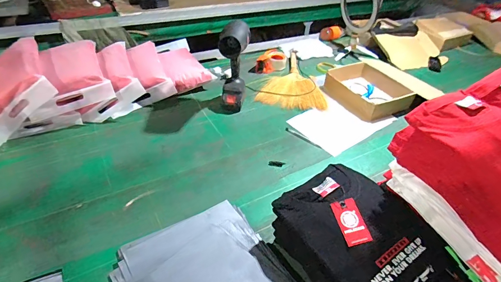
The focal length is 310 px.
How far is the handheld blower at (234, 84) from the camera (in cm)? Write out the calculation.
Opposite edges: (236, 19), (227, 112)
Actual size ≈ 31.3 cm
Size in the image = √((236 − 227)² + (112 − 19)²) = 93 px
Distance from the camera = focal length × actual size ÷ size in the image = 310 × 31.3 ÷ 93 = 104.3 cm
